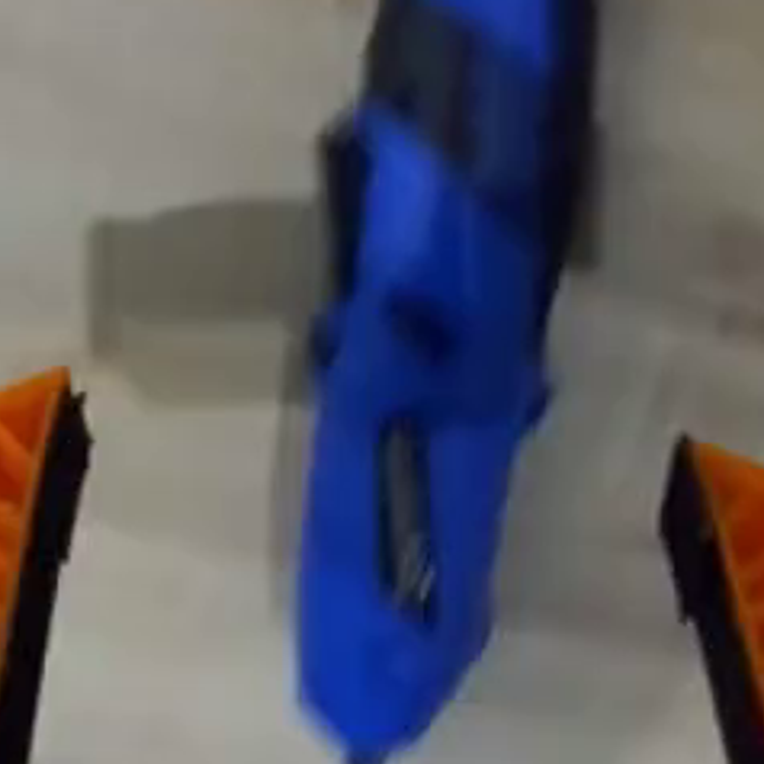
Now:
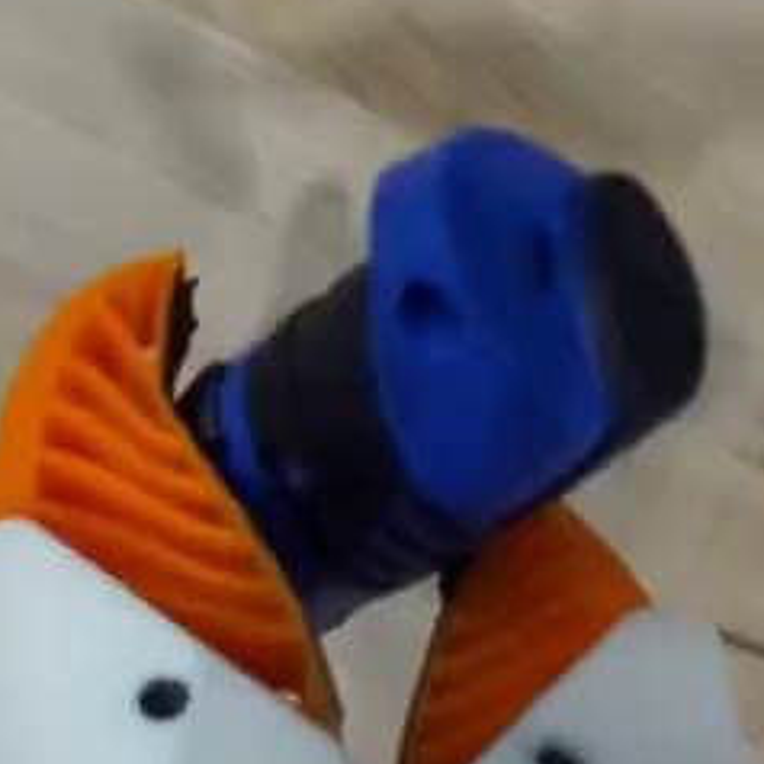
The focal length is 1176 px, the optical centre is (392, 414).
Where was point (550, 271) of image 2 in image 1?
moved
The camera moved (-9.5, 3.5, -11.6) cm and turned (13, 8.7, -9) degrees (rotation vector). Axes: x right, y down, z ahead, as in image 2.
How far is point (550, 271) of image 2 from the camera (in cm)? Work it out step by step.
Match in image 1: it moved, so can't triangulate
Depth: about 14.5 cm
